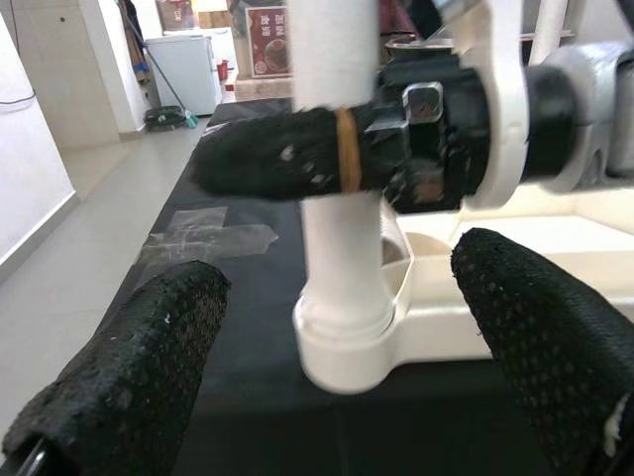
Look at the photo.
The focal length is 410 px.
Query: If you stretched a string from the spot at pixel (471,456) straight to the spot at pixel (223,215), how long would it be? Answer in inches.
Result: My estimate is 11.2 inches.
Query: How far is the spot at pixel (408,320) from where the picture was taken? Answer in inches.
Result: 8.9 inches from the camera.
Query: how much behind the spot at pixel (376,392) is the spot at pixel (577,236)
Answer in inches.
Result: by 4.0 inches
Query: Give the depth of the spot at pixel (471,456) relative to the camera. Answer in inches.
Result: That's 8.7 inches.
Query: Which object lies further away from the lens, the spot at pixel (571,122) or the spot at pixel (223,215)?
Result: The spot at pixel (223,215) is farther.
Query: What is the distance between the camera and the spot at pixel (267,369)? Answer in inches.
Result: Close to 8.7 inches.
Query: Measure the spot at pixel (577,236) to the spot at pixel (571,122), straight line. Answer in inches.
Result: It comes to 8.7 inches.
